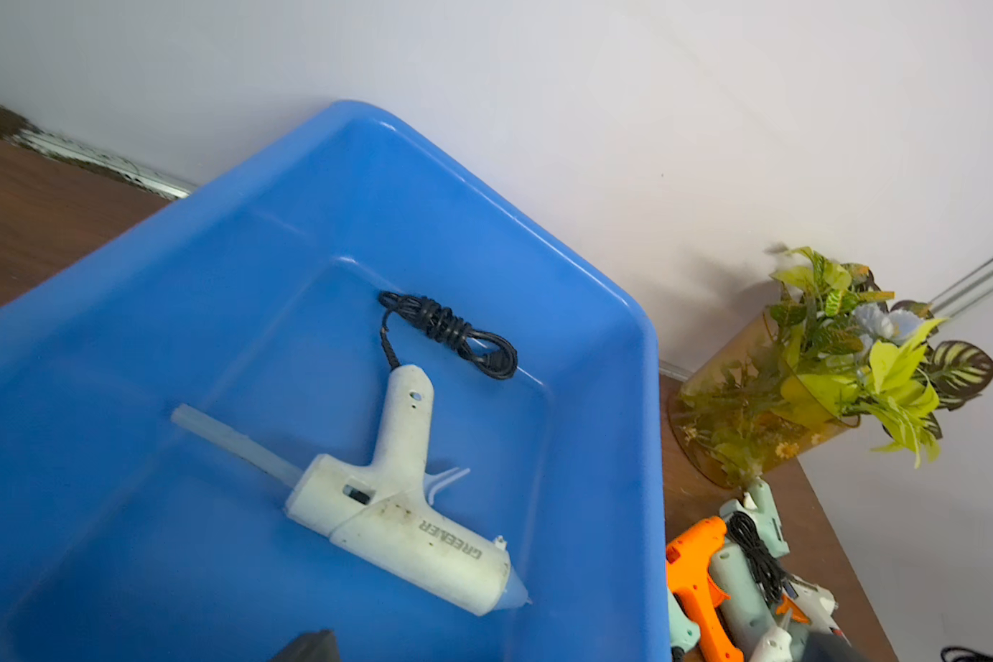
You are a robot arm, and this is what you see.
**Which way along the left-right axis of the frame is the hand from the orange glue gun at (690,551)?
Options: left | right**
left

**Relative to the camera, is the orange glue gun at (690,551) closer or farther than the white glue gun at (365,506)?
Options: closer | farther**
farther

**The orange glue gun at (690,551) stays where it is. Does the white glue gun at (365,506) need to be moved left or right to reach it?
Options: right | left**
right

